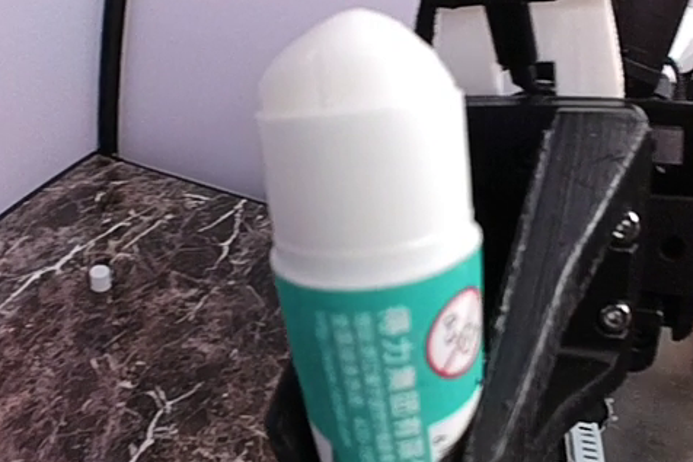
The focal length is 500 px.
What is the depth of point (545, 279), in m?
0.070
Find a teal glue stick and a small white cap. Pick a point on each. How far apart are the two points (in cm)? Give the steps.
Teal glue stick: pixel (377, 239), depth ≈ 4.5 cm
Small white cap: pixel (99, 274), depth ≈ 50.5 cm
Gap in the image plane ≈ 35.0 cm
Depth gap = 50.5 - 4.5 = 46.0 cm
Straight-line distance = sqrt(gap in the image plane^2 + depth gap^2) = sqrt(35.0^2 + 46.0^2) = 57.8 cm
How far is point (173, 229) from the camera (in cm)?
63.9
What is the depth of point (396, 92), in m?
0.041
